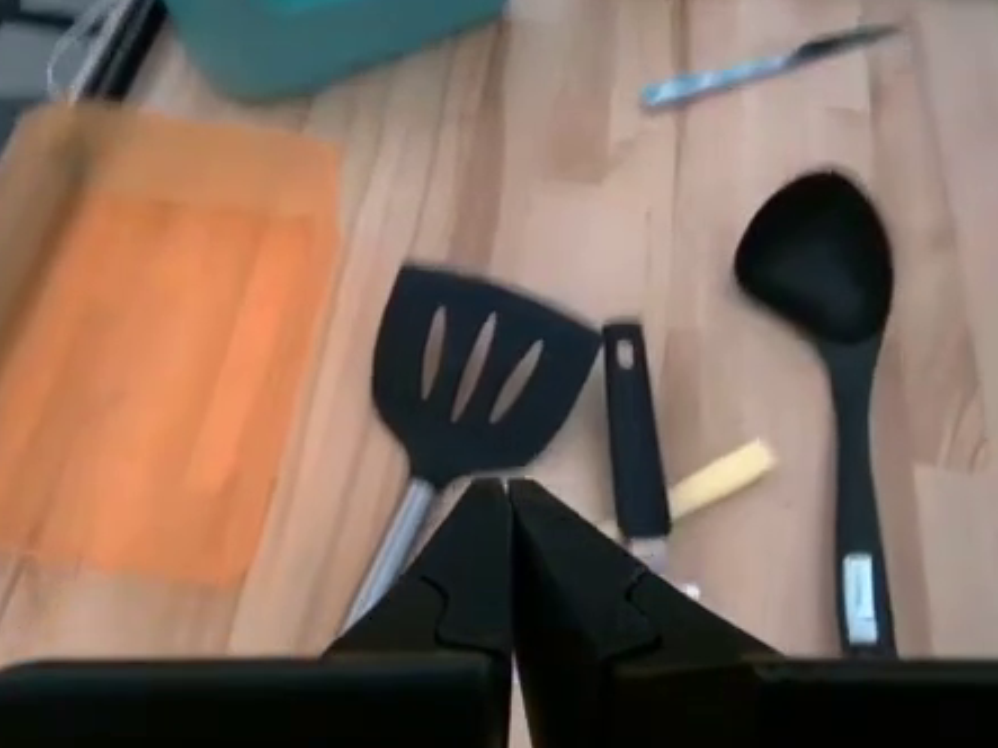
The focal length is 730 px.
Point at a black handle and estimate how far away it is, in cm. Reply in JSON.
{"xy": [638, 467], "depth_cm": 37.2}
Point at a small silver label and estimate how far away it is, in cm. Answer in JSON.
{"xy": [857, 573], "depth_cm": 35.3}
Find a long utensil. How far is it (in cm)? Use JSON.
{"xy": [812, 257], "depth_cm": 42.1}
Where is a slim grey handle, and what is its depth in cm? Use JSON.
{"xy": [397, 544], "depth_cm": 36.7}
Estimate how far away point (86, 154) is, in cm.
45.1
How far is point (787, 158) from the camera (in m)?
0.50
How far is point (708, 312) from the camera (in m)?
0.45
